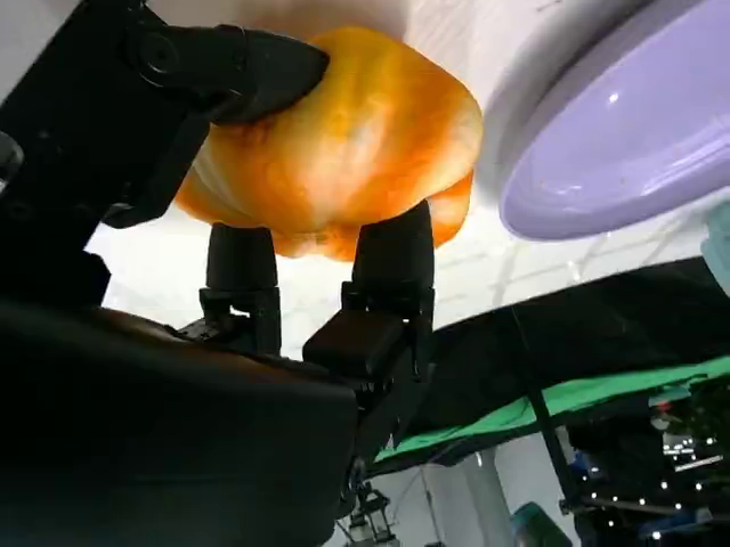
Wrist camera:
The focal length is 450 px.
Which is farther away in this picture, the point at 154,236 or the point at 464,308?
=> The point at 464,308.
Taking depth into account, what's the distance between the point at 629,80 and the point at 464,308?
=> About 0.314 metres.
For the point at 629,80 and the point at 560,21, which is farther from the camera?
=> The point at 629,80.
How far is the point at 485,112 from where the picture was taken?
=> About 0.204 metres.
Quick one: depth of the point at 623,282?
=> About 0.816 metres.
